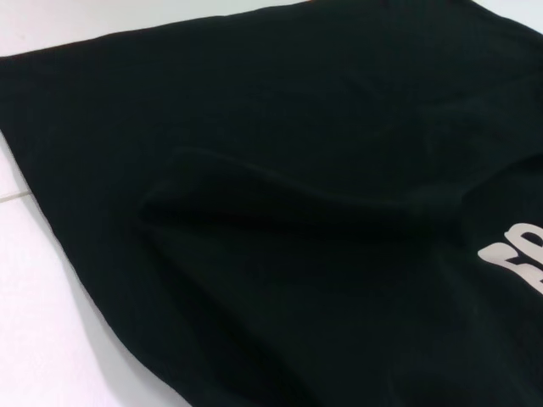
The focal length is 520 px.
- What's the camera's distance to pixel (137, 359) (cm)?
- Depth: 22.7 centimetres.
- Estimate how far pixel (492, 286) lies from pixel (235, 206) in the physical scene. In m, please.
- Somewhere around 0.144 metres.
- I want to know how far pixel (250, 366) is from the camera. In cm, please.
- Close to 22.8 centimetres.
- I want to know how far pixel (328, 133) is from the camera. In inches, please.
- Roughly 14.6 inches.
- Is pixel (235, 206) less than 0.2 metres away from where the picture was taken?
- No.
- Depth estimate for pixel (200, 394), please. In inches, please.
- Estimated at 8.5 inches.
